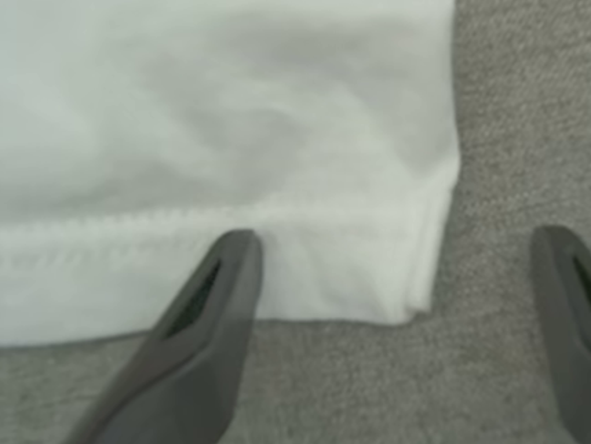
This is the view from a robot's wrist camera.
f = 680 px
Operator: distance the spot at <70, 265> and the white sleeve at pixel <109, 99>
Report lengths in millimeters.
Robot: 27 mm
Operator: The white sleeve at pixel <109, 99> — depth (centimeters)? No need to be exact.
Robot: 10 cm
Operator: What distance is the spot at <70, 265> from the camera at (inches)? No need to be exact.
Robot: 4 in
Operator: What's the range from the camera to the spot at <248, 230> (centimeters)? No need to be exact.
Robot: 10 cm
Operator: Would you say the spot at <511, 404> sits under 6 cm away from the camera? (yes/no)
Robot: no
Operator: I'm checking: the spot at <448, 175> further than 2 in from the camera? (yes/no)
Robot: yes
